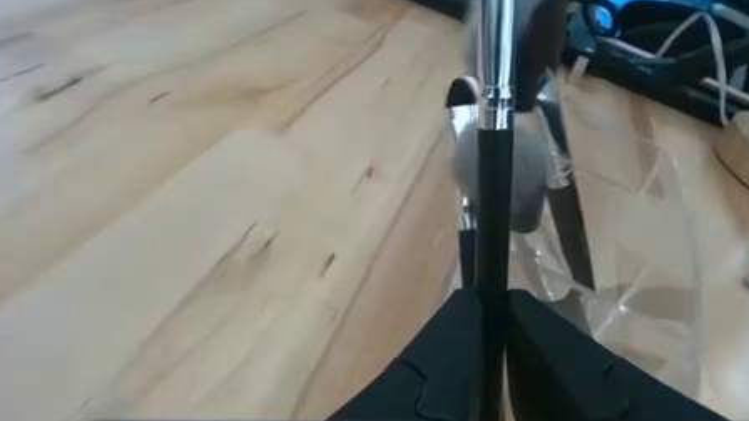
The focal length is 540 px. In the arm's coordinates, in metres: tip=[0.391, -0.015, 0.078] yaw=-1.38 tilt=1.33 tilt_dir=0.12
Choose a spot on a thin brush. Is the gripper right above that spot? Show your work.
Thin brush: pixel (490, 134)
Where the gripper would land: (494, 316)
Error right in the image ≈ -0.011 m
Error up in the image ≈ 0.012 m
Image right, in the arm's axes = (cos(yaw), sin(yaw)) = (cos(-1.38), sin(-1.38)) = (0.190, -0.982)
Image up, in the arm's axes = (-sin(yaw), cos(yaw)) = (0.982, 0.190)
Move = error right × image right + error up × image up = -0.011 × (0.190, -0.982) + 0.012 × (0.982, 0.190) = (0.010, 0.013) m
Target = tip + move = (0.391, -0.015) + (0.010, 0.013) = (0.401, -0.002) m
Length of the move = √(0.010² + 0.013²) = 0.016 m
Lined up (within 0.02 m)? 0.016 < 0.02, so yes
